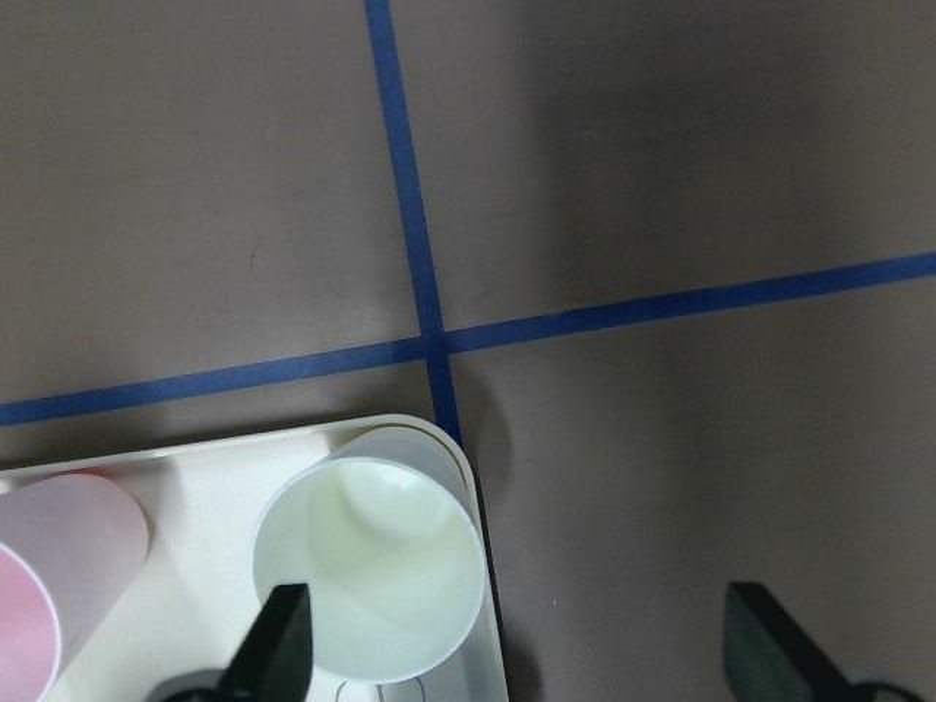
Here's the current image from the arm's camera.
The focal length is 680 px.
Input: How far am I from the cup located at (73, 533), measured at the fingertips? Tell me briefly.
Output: 180mm in a straight line.
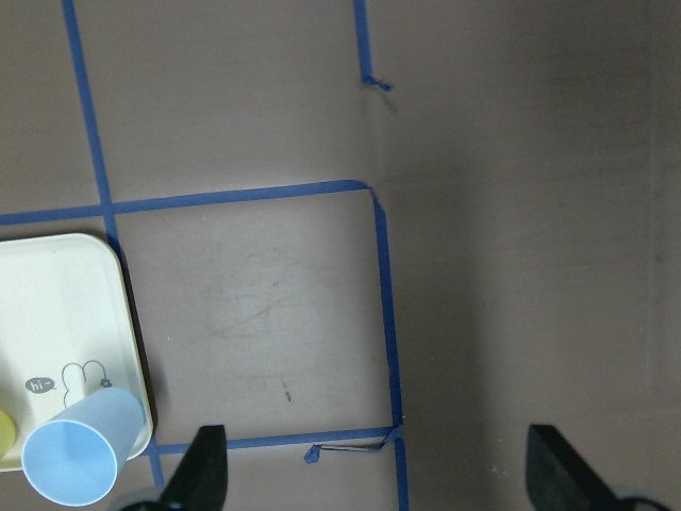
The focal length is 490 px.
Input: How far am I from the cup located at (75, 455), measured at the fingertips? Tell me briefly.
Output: 396mm in a straight line.
